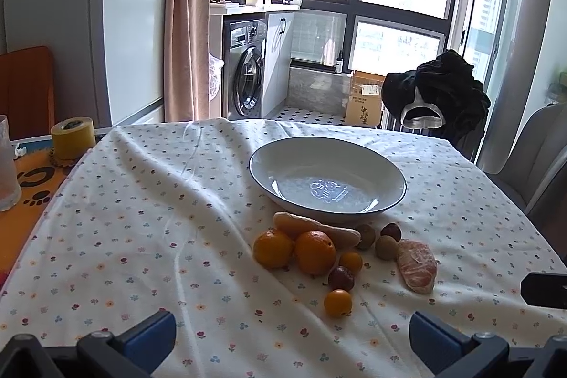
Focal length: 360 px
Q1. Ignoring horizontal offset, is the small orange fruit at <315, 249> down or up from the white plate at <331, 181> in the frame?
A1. Down

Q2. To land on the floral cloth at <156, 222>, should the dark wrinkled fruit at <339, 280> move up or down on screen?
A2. Up

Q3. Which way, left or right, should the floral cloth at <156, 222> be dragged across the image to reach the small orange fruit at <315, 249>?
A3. Right

